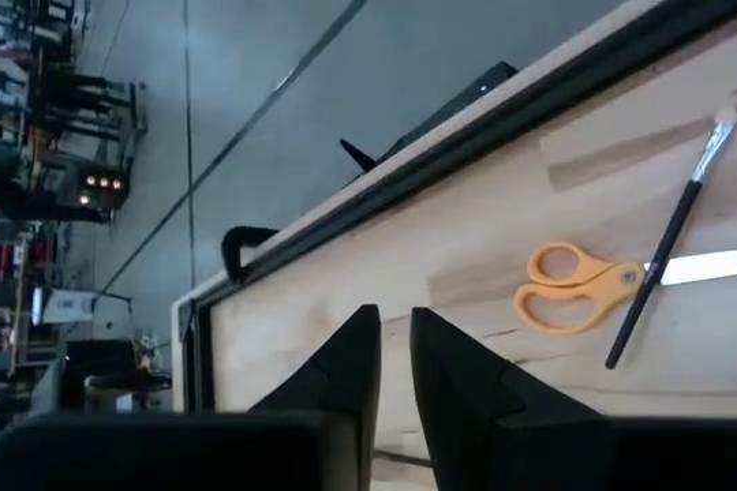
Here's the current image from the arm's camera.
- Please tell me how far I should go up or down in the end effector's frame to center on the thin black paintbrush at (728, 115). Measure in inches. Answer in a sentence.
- The up/down offset of the thin black paintbrush at (728, 115) from the tool axis, in the gripper's own frame, is 1.6 in up.
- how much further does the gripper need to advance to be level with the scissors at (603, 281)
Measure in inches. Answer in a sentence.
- The forward offset of the scissors at (603, 281) from the gripper's fingertips along the gripper's axis is 5.3 in.
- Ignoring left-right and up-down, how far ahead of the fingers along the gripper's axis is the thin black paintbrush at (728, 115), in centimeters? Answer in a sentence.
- Ignoring sideways offset, the thin black paintbrush at (728, 115) is ahead of the fingertips along the gripper's axis by 13.3 cm.
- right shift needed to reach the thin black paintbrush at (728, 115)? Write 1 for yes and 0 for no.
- 1
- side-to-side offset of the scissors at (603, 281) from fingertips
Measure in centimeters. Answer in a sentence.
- To be in line with the scissors at (603, 281), the fingertips should slide 13.3 cm right.
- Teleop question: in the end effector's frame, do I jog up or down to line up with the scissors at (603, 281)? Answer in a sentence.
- In the gripper frame, the vertical direction toward the scissors at (603, 281) is down.
